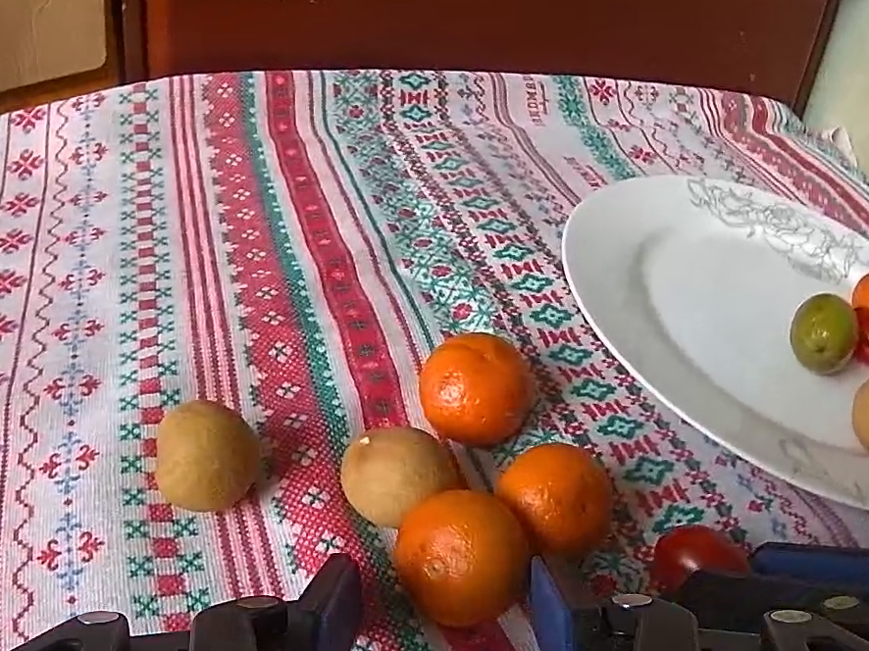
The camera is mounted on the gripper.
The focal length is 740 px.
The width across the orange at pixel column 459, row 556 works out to 1 inch.
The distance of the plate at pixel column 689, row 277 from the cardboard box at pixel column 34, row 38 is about 16 inches.
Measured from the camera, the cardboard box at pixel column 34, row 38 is 15 inches away.
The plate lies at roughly 11 inches from the camera.
